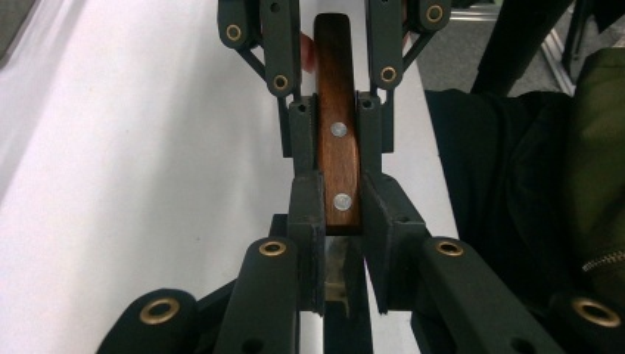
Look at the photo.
Camera distance of the surface at (6, 101)?
(A) 26.5 cm
(B) 18.8 cm
(C) 37.4 cm
(D) 52.7 cm
B

Can you tell if the wooden-handled utensil at (338, 148) is more than 5.8 cm away from the camera?
(A) No
(B) Yes
B

Please verify whether the lens is less than 28 cm from the surface at (36, 183).
(A) No
(B) Yes
B

Need to know if the surface at (448, 117) is further from the camera than the surface at (261, 105).
(A) No
(B) Yes
B

